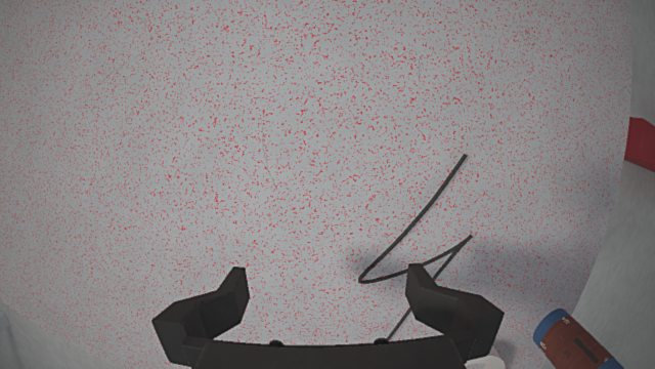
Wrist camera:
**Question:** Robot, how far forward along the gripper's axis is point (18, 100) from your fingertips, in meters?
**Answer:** Point (18, 100): 0.054 meters.

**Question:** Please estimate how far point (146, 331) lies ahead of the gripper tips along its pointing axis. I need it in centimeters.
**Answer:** Around 5.0 centimeters to go.

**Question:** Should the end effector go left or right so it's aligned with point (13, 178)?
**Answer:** Should be left.

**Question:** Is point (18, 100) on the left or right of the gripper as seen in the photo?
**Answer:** Should be left.

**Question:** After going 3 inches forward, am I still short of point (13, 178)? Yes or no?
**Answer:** No.

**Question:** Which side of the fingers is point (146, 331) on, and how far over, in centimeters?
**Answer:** Best guess: 16.6 centimeters left.

